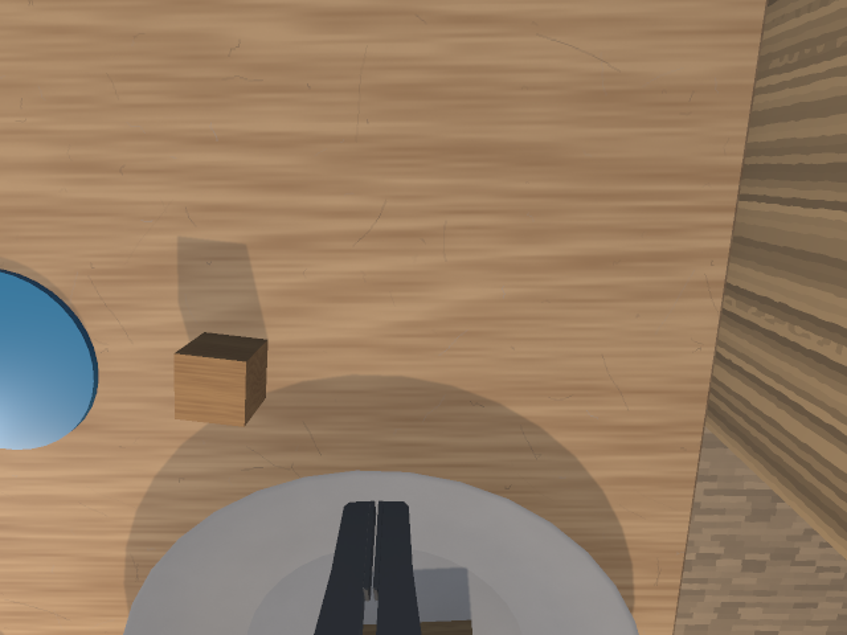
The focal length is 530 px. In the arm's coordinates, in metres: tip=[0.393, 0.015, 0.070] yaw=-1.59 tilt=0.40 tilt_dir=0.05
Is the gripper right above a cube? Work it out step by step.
Cube: pixel (220, 379)
Where the gripper would land: (407, 326)
Error right in the image ≈ -0.077 m
Error up in the image ≈ -0.013 m
Image right, in the arm's axes = (cos(yaw), sin(yaw)) = (cos(-1.59), sin(-1.59)) = (-0.019, -1.000)
Image up, in the arm's axes = (-sin(yaw), cos(yaw)) = (1.000, -0.019)
Move = error right × image right + error up × image up = -0.077 × (-0.019, -1.000) + (-0.013) × (1.000, -0.019) = (-0.012, 0.077) m
Goal = tip + move = (0.393, 0.015) + (-0.012, 0.077) = (0.381, 0.092) m
Length of the move = √((-0.012)² + 0.077²) = 0.078 m
Lined up (within 0.02 m)? 0.078 ≥ 0.02, so no
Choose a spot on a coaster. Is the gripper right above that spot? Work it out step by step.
Coaster: pixel (41, 365)
Where the gripper would land: (407, 326)
Error right in the image ≈ -0.172 m
Error up in the image ≈ -0.017 m
Image right, in the arm's axes = (cos(yaw), sin(yaw)) = (cos(-1.59), sin(-1.59)) = (-0.019, -1.000)
Image up, in the arm's axes = (-sin(yaw), cos(yaw)) = (1.000, -0.019)
Move = error right × image right + error up × image up = -0.172 × (-0.019, -1.000) + (-0.017) × (1.000, -0.019) = (-0.014, 0.172) m
Goal = tip + move = (0.393, 0.015) + (-0.014, 0.172) = (0.379, 0.187) m
Length of the move = √((-0.014)² + 0.172²) = 0.173 m
Lined up (within 0.02 m)? 0.173 ≥ 0.02, so no
